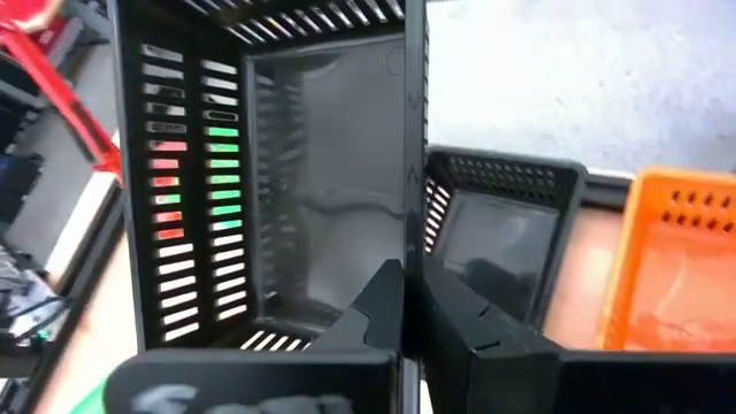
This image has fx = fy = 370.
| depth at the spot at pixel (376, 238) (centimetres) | 15.0 |
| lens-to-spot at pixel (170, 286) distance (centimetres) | 14.3 |
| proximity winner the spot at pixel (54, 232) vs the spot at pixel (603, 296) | spot at pixel (603, 296) |
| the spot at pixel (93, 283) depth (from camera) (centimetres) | 51.4 |
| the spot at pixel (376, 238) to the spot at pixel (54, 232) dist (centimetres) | 277.4 |
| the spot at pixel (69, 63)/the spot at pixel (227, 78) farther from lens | spot at pixel (69, 63) |
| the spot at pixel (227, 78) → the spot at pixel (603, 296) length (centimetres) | 24.5 |
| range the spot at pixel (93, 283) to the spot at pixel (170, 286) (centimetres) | 48.7 |
